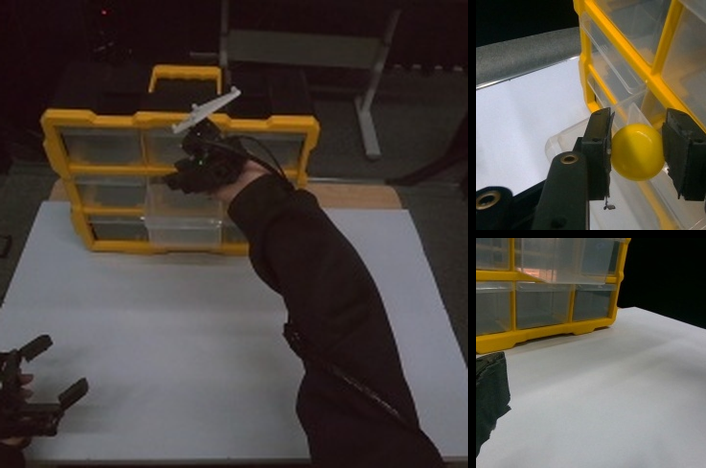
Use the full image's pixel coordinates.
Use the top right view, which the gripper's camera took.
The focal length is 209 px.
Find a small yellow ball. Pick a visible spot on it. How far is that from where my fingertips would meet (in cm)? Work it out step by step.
Where the fingertips would meet: at (634, 130), depth ≈ 11.2 cm
Small yellow ball: at (637, 151), depth ≈ 8.5 cm
Forward = object depth − fingertip depth = 8.5 − 11.2 = -2.7 cm
Right of the fingertips ≈ -0.1 cm
Down from the fingertips ≈ 0.7 cm
Distance = √(forward² + right² + down²) = √((-2.7)² + (-0.1)² + 0.7²) = 2.8 cm
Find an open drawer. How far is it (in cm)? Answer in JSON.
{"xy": [568, 139], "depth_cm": 15.5}
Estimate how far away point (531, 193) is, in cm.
6.5
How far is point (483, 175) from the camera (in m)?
0.32
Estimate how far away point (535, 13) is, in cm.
119.8
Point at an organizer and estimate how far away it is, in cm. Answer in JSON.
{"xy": [664, 90], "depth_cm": 16.3}
